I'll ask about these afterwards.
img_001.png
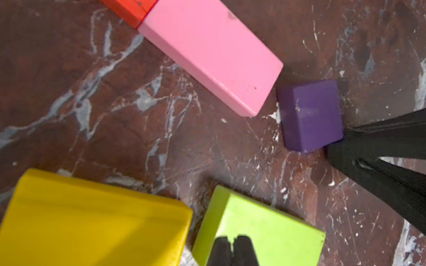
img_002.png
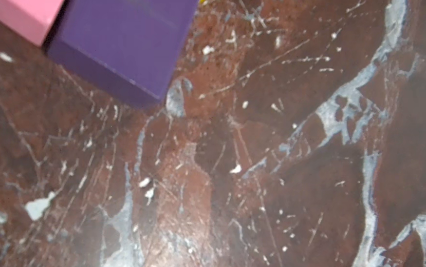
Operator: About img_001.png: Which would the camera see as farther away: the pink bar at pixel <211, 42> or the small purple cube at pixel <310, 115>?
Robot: The small purple cube.
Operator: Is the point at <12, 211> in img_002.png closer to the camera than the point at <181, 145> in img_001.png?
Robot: Yep.
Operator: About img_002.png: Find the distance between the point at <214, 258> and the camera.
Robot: 11.2 cm.
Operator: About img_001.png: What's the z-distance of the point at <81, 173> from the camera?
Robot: 11.5 cm.
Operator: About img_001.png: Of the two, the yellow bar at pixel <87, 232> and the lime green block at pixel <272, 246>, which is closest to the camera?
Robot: The yellow bar.
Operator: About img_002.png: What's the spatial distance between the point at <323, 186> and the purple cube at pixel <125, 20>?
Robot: 10.3 cm.
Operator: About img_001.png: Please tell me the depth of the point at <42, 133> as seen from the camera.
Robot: 10.8 cm.
